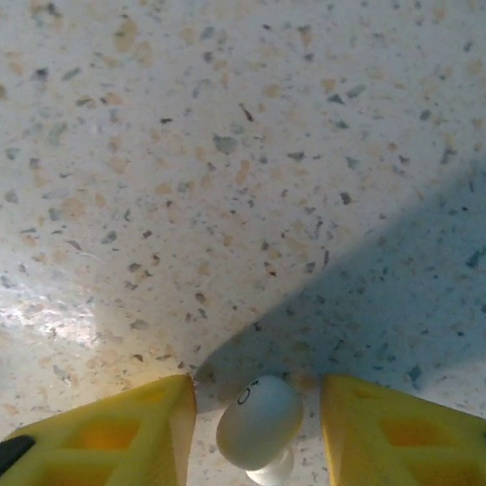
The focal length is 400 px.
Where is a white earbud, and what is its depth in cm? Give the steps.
Position in the image: (259, 415)
Endpoints: (238, 467), (297, 389)
Span in the image = sqrt((297 - 238)^2 + (467 - 389)^2) = 98 px
True span ≈ 2.1 cm
Distance from the camera = focal length * true span / span in the image = 400 * 2.1 / 98 = 8.6 cm
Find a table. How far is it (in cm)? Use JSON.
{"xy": [228, 151], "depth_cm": 7.8}
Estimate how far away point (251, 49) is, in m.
0.073
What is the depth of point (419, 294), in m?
0.092
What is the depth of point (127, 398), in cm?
7.7
